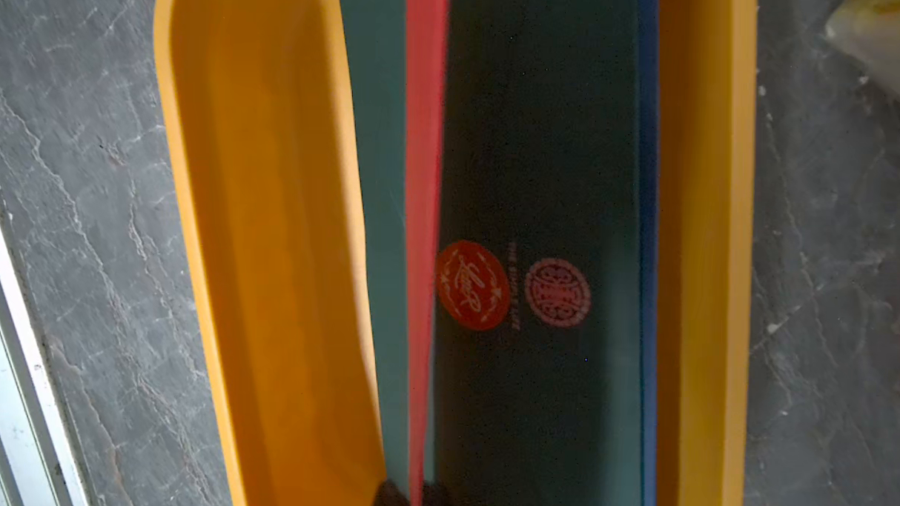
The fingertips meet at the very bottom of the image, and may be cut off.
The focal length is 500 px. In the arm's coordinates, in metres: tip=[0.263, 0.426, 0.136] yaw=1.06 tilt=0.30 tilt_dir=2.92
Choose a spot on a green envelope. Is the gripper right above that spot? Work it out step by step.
Green envelope: at (544, 83)
Spot straight below the gripper: (447, 331)
Offset right in the picture: about 0.028 m
Offset up in the picture: about 0.077 m
Picture right, in the arm's axes = (cos(yaw), sin(yaw)) = (cos(1.06), sin(1.06)) = (0.489, 0.872)
Picture up, in the arm's axes = (-sin(yaw), cos(yaw)) = (-0.872, 0.489)
Move = offset right * picture right + offset up * picture up = 0.028 * (0.489, 0.872) + 0.077 * (-0.872, 0.489) = (-0.053, 0.062) m
Target = tip + move = (0.263, 0.426) + (-0.053, 0.062) = (0.210, 0.488) m
Distance to move = sqrt((-0.053)^2 + 0.062^2) = 0.082 m
Lined up (within 0.02 m)? 0.082 >= 0.02, so no
